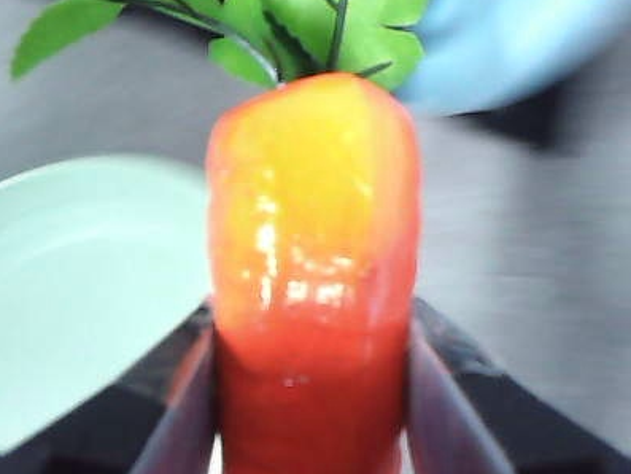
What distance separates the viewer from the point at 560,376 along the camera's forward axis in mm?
266

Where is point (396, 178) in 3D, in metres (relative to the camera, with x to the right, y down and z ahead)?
(0.013, -0.009, 0.114)

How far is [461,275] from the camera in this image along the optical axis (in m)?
0.286

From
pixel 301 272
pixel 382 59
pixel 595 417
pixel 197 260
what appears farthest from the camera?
pixel 197 260

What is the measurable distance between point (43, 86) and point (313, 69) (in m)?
0.260

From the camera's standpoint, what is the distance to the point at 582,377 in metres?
0.265

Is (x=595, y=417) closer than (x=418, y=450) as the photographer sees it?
No

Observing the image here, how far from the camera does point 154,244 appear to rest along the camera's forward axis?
1.021ft

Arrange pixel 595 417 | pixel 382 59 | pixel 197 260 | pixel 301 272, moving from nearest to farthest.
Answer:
pixel 301 272 < pixel 382 59 < pixel 595 417 < pixel 197 260

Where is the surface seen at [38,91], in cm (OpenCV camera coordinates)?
(-13.6, -7.2, 35.0)

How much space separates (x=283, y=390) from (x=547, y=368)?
0.599ft

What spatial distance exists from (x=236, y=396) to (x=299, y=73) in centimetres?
5.9

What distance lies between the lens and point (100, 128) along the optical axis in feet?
1.105

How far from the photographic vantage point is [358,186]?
110mm

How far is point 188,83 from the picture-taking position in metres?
0.339

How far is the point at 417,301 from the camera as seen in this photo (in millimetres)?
133

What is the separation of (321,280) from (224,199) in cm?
2.1

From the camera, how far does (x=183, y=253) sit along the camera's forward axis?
0.308 metres

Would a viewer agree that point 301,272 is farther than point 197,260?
No

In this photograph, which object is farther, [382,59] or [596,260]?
[596,260]

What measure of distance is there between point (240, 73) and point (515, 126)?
176 mm

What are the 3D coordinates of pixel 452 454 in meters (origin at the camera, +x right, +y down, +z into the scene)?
(0.019, 0.030, 0.102)

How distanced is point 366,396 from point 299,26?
6.7cm
